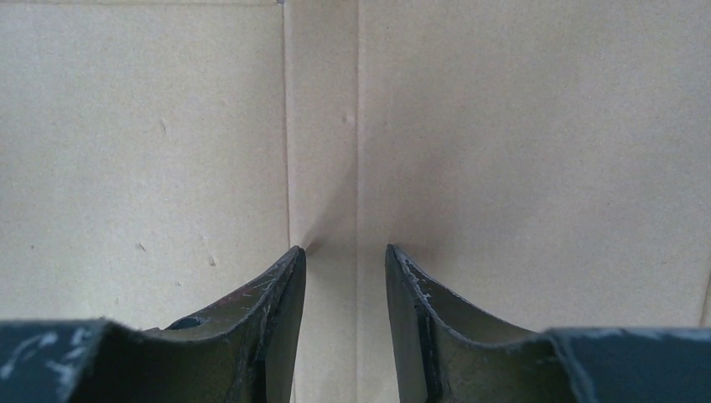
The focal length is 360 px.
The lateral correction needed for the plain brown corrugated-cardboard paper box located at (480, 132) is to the right.
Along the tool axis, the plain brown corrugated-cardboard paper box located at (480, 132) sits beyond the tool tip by 28 mm.
